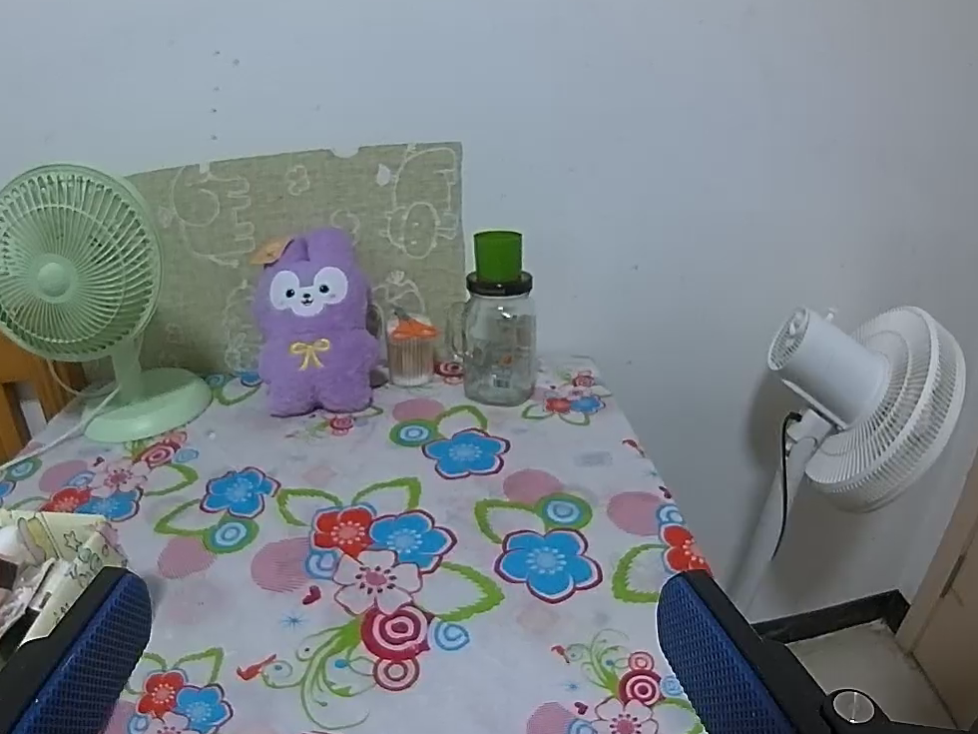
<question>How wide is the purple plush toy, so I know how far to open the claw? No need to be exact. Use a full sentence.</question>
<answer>From the image, the width of the purple plush toy is estimated at 0.12 meters.</answer>
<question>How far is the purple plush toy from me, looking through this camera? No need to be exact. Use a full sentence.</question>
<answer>The purple plush toy appears at a camera distance of 0.68 meters.</answer>
